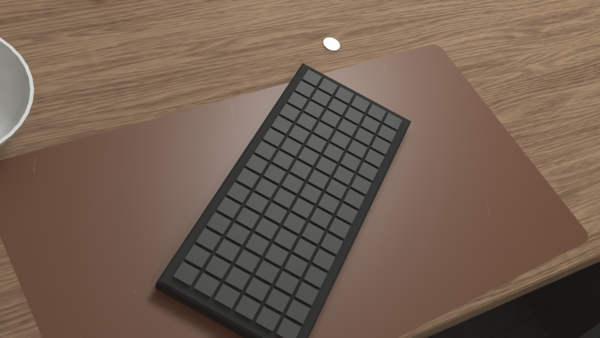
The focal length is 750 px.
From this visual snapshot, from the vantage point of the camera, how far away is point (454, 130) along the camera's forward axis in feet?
2.673

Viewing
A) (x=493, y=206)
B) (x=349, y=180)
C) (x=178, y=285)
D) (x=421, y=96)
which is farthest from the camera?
(x=421, y=96)

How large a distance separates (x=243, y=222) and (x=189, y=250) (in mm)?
55

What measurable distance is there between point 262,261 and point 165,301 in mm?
88

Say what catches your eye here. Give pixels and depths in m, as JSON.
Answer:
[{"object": "keyboard", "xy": [287, 211], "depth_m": 0.677}, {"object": "coin", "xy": [331, 44], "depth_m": 0.836}]

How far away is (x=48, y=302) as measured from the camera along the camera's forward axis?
22.99 inches

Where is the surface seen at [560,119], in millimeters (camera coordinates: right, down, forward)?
(303, -58, 874)

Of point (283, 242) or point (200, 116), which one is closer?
point (283, 242)

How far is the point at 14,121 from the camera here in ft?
2.114

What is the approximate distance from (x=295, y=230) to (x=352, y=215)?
0.196ft

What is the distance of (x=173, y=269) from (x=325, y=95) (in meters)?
0.256

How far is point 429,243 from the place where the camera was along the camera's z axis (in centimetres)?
71.9

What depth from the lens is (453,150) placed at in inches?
31.39

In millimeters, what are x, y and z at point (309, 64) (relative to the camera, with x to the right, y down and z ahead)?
(11, -114, 812)

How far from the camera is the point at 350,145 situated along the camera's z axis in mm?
739

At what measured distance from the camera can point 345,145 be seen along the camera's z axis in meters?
0.737

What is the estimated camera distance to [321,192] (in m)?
0.696

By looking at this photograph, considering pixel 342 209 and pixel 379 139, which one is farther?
pixel 379 139
